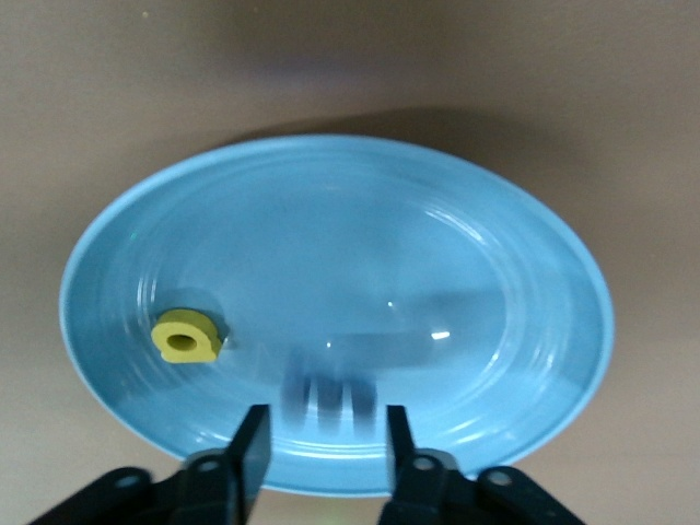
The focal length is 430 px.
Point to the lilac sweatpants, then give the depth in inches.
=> This photo doesn't show any lilac sweatpants.
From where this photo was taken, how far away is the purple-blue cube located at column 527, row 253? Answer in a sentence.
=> I don't see the purple-blue cube anywhere in the frame.
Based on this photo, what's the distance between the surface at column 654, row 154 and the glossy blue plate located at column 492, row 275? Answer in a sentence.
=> The 3D distance between the surface at column 654, row 154 and the glossy blue plate located at column 492, row 275 comes to 2.4 inches.
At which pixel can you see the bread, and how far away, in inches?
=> I can't see the bread here.
